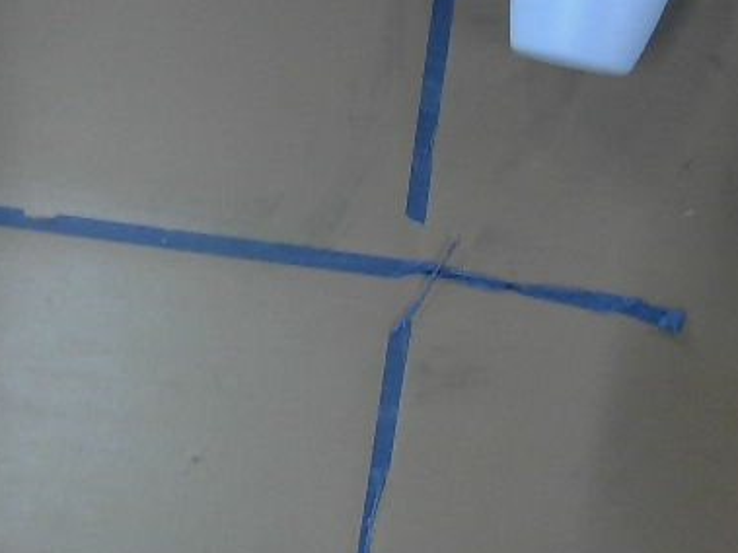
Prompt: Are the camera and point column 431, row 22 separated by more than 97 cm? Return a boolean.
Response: false

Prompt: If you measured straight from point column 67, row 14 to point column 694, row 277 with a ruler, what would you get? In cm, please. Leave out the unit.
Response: 32.5

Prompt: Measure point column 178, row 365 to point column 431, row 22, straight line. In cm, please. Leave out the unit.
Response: 20.7

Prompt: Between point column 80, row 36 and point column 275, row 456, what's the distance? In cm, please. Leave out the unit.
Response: 22.6

